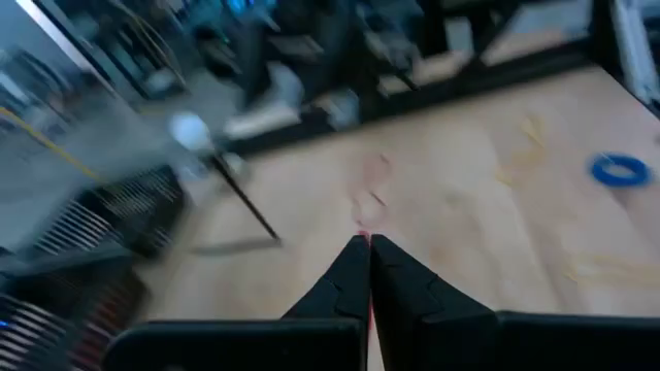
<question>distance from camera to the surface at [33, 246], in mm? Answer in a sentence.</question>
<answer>Measured from the camera, the surface at [33, 246] is 349mm away.</answer>
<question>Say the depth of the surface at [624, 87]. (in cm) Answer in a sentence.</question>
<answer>In camera coordinates, the surface at [624, 87] has a depth of 46.4cm.</answer>
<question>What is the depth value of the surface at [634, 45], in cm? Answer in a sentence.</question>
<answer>Seen from the camera, the surface at [634, 45] lies at a depth of 43.9cm.</answer>
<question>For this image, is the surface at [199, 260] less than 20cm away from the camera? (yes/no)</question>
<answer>no</answer>
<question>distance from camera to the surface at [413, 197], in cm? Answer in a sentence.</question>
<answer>Looking through the camera, the surface at [413, 197] is about 46.8cm away.</answer>
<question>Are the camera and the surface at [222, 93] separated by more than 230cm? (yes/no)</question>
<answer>yes</answer>
